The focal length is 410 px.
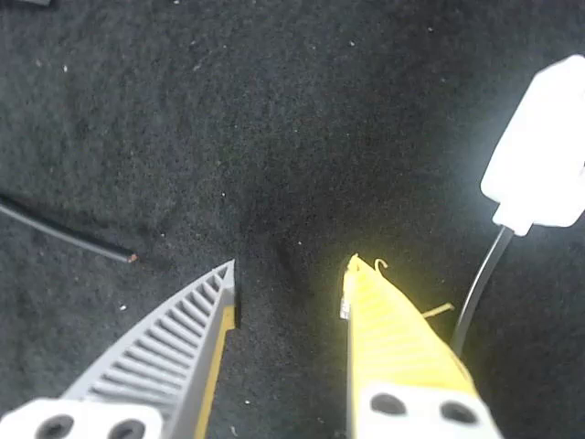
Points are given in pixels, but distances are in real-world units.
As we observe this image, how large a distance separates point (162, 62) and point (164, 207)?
1.98 inches

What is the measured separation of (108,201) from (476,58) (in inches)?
5.50

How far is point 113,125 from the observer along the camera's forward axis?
144mm

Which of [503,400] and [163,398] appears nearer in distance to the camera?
[163,398]

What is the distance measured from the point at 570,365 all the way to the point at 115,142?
0.593ft

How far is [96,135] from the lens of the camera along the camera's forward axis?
0.144 meters

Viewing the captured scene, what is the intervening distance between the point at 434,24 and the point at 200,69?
0.085m

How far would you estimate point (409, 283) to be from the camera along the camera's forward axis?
148mm

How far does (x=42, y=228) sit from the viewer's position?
142 millimetres

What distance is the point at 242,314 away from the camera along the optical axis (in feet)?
0.479

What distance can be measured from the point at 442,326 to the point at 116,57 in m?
0.149

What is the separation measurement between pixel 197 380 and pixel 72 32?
12.6 cm

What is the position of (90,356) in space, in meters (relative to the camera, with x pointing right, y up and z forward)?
(-0.066, -0.049, 0.144)

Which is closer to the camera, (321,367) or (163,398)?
(163,398)

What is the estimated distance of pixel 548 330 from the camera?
150mm

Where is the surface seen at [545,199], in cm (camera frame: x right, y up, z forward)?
(8.5, 0.4, 13.5)

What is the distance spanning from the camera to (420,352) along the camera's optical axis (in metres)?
0.086

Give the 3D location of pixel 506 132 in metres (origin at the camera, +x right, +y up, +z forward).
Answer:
(0.079, 0.029, 0.147)

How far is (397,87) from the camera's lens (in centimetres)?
14.8

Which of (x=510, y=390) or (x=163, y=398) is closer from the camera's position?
(x=163, y=398)

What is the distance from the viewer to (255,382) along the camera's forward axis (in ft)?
0.479
